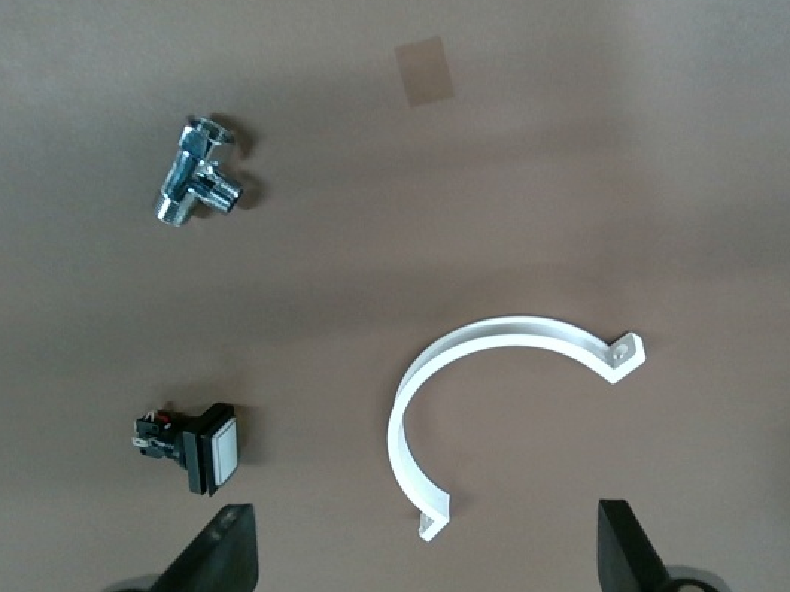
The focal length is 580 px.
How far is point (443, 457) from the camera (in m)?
0.389
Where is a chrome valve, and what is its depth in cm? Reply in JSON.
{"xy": [194, 176], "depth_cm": 29.9}
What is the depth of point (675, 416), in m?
0.372
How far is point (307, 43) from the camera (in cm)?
28.5
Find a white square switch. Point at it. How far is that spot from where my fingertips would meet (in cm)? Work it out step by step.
Where the fingertips would meet: pixel (430, 512), depth: about 16.4 cm
White square switch: pixel (200, 446), depth: about 35.6 cm
Forward = object depth - fingertip depth = 35.6 - 16.4 = 19.2 cm
Right of the fingertips: about -15.5 cm
Down from the fingertips: about 3.2 cm
Distance = sqrt(forward^2 + right^2 + down^2) = sqrt(19.2^2 + (-15.5)^2 + 3.2^2) = 24.9 cm
